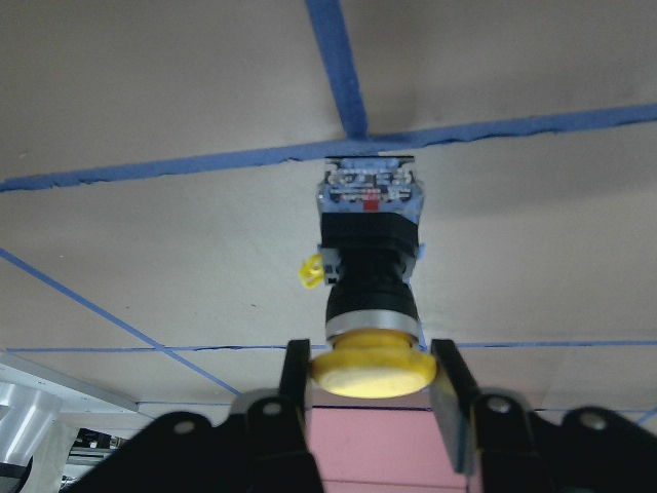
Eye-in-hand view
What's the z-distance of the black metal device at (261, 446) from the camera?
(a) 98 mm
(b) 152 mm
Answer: (a) 98 mm
